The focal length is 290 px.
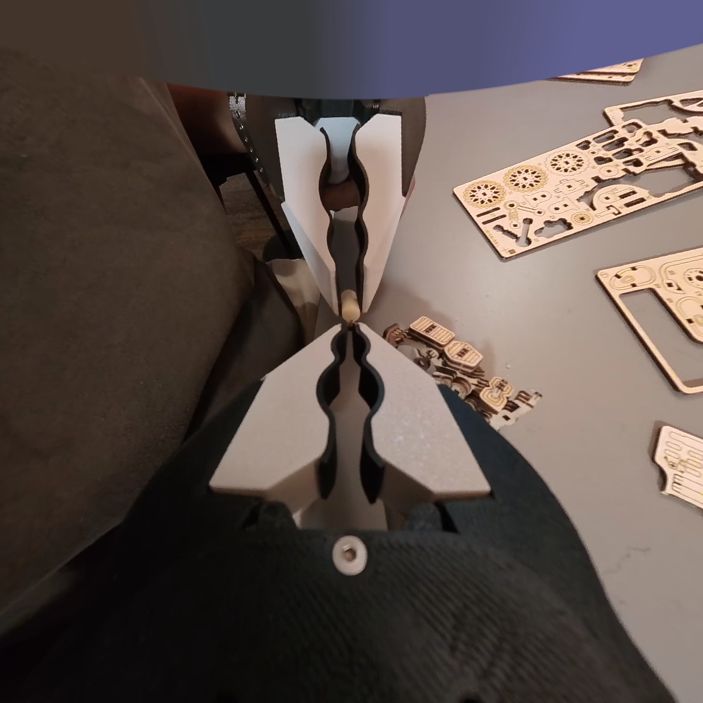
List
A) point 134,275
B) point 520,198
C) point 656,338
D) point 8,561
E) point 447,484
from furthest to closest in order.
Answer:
point 520,198, point 656,338, point 134,275, point 8,561, point 447,484

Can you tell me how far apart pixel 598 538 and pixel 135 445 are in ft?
0.75

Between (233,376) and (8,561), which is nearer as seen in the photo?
(8,561)

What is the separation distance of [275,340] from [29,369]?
149 mm

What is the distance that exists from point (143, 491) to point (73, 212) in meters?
0.14

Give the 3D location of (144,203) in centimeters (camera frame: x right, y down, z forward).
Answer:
(-11.1, -7.9, 15.8)

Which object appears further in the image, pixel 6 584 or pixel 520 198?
pixel 520 198

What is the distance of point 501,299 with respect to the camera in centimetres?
21.1

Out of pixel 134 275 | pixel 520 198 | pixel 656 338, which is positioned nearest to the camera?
pixel 134 275

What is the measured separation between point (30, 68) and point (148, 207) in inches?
2.40

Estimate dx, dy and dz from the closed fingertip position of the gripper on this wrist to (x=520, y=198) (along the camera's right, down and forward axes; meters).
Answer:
(0.140, -0.112, 0.092)

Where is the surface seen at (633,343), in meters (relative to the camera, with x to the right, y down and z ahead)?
(0.173, -0.005, 0.181)

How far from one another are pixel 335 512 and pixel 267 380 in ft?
0.37

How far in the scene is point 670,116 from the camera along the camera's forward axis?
0.26m

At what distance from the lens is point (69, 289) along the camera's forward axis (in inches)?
4.96

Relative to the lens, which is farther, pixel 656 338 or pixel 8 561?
pixel 656 338

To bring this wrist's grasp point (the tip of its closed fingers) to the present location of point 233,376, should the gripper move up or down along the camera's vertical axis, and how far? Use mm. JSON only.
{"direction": "down", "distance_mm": 32}

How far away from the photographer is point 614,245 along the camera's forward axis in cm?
21.3

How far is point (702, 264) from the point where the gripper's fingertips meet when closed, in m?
0.24

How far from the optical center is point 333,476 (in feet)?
0.25

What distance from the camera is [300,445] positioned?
74 mm

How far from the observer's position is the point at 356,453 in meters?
0.18

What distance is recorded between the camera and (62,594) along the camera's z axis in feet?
0.44

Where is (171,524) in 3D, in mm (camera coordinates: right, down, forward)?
(-35, 34, 58)

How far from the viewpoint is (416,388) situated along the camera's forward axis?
0.09 m

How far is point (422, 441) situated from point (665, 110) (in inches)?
15.73

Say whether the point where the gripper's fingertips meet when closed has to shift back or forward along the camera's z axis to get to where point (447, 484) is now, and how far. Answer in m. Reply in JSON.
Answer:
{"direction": "back", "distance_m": 0.088}
